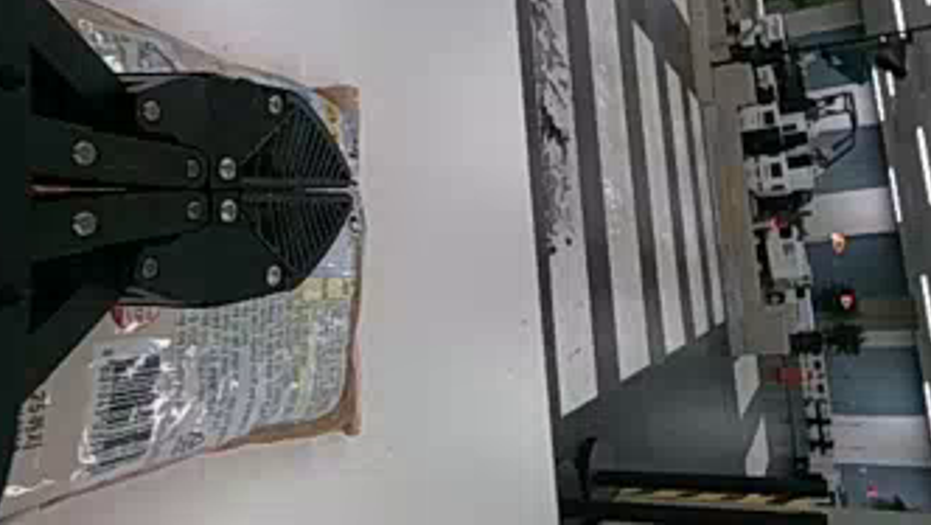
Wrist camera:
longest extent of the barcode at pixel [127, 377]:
3.0 centimetres
